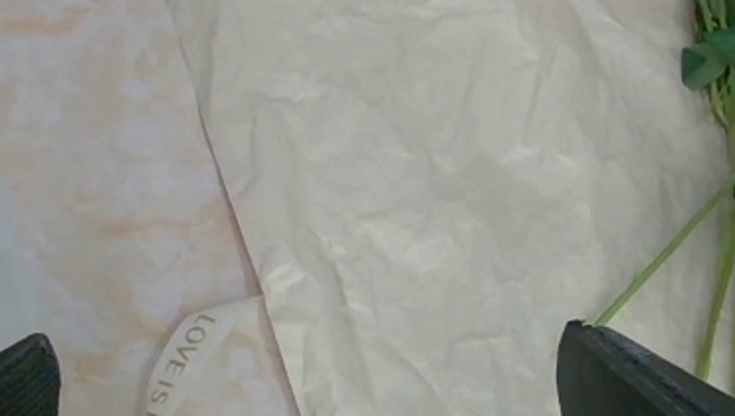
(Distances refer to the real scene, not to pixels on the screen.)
(1) How far is it from point (24,123) over to point (187,325)?
Solution: 14.0 cm.
(2) How far is it from point (98,244) over to point (149,250)?
Solution: 2.6 cm.
(3) How far is it from point (522,365) over to point (500,379)?
Solution: 1.5 cm.
(4) How far away does point (500,379) sit from the point where this was shot?
Solution: 44.7 cm.
